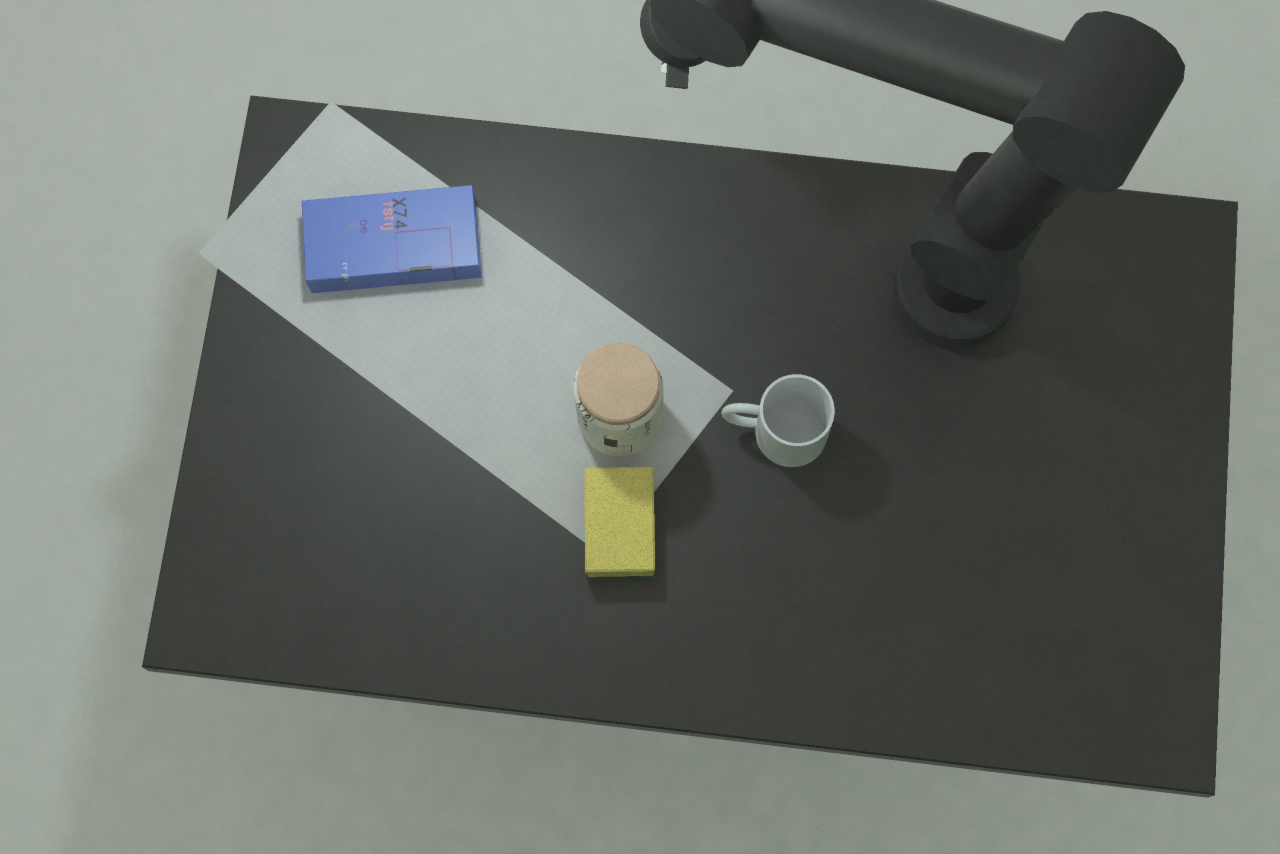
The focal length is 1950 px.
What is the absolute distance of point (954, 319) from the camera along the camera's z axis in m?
2.003

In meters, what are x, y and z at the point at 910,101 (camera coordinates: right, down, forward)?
(0.387, -0.465, 2.794)

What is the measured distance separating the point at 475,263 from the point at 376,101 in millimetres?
860

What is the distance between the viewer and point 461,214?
2.034m

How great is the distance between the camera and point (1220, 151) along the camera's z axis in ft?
9.089

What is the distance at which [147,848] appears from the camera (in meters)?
2.514

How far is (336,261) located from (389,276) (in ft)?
0.185

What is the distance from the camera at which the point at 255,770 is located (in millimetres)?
2541

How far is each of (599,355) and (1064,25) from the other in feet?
4.067

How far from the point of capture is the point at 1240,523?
8.604ft

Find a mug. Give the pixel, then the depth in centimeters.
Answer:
(789, 419), 200.8 centimeters

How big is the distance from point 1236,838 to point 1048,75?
4.393 feet

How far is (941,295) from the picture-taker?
197.9 centimetres

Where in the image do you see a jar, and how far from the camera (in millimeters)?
[619,399], 1892 millimeters

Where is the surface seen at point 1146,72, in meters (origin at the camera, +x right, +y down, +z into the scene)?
(0.393, -0.275, 1.517)

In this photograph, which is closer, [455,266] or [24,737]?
[455,266]

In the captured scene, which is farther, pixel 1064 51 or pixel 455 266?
pixel 455 266

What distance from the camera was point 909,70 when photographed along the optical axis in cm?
158.8

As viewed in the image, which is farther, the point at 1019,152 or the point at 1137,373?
the point at 1137,373
